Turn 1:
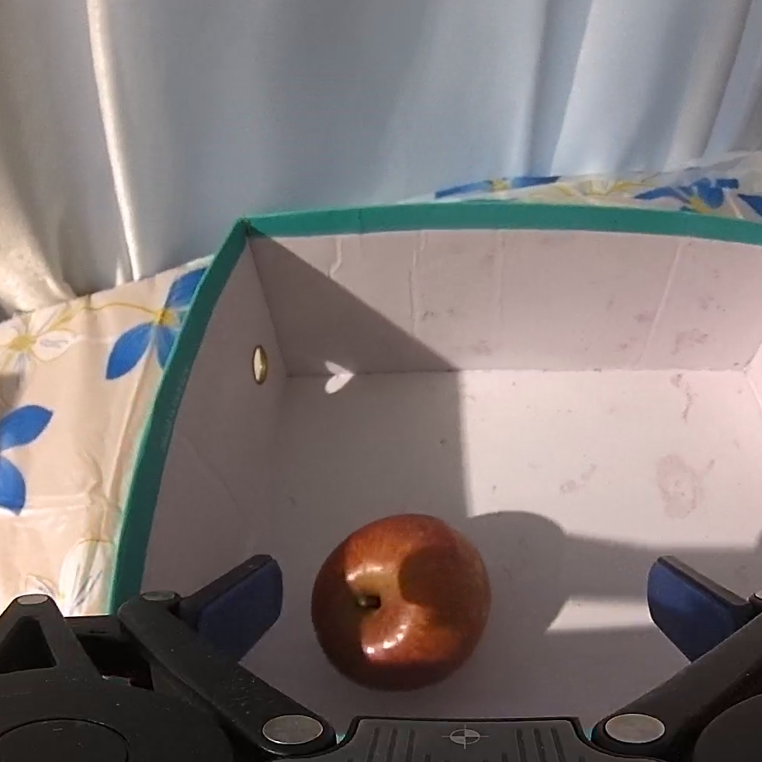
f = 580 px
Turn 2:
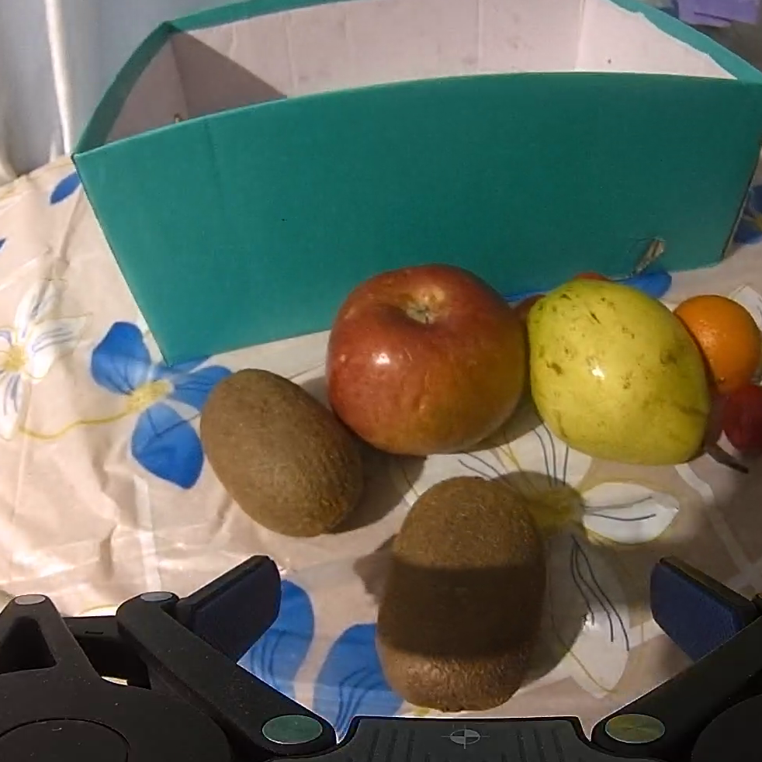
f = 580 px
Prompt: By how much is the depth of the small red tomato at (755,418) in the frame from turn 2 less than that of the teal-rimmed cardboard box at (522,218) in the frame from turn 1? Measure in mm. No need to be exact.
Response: 44 mm.

